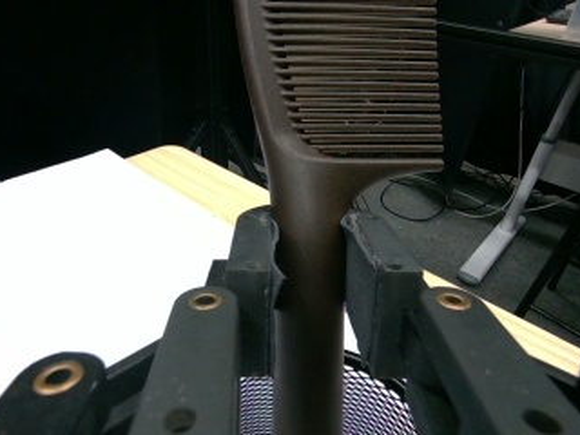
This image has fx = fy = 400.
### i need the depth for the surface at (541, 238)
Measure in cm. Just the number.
151.9

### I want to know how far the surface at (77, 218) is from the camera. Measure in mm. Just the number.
359

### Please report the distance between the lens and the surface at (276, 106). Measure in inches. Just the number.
3.8

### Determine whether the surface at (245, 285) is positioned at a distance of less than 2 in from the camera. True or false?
false

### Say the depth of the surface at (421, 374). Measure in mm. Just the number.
70

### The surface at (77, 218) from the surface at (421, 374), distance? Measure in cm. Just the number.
36.6

